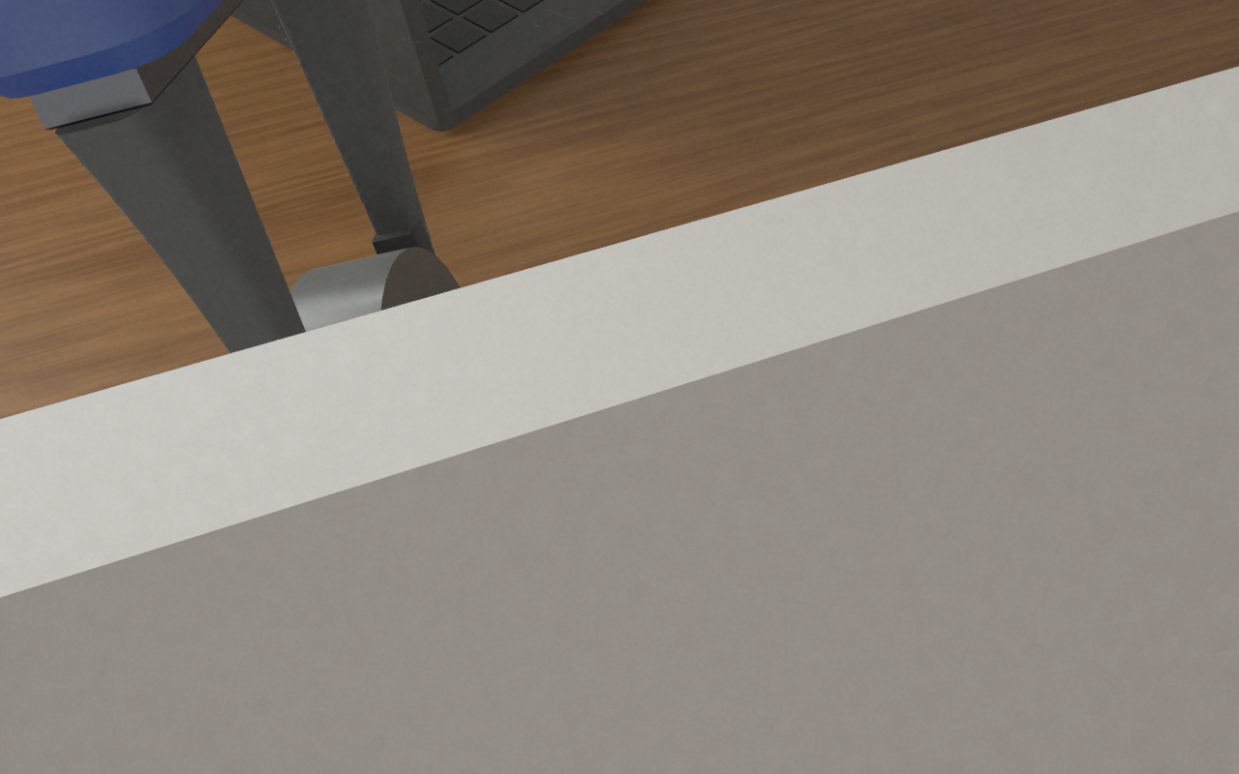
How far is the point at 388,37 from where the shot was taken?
681 mm

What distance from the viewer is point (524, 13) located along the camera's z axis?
2.467ft

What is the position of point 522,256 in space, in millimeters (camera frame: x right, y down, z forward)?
(-35, -47, 664)

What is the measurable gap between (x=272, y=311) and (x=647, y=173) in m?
0.432

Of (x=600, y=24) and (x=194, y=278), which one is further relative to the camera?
(x=600, y=24)

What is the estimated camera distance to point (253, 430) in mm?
160

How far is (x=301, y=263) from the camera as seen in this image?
0.661 m

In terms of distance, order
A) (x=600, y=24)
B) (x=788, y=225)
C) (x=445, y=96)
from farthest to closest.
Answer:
1. (x=600, y=24)
2. (x=445, y=96)
3. (x=788, y=225)

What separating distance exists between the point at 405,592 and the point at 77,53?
0.344 feet

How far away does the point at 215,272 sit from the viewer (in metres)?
0.267

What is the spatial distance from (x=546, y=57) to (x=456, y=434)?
0.596 meters

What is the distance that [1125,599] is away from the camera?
0.226 metres

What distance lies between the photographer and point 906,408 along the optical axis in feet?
0.591

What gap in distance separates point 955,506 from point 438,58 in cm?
56.2

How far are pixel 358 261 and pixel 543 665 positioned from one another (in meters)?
0.150

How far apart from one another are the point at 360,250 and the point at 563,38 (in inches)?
5.49

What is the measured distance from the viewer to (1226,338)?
196 mm

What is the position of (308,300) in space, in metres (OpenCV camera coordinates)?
(-0.053, -0.015, 0.313)

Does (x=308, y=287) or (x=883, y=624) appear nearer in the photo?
(x=883, y=624)

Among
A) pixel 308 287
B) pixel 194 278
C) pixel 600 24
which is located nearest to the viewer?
pixel 194 278

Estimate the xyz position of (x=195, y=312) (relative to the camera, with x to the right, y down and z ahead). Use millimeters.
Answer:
(-150, -26, 643)

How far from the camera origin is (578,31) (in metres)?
0.748
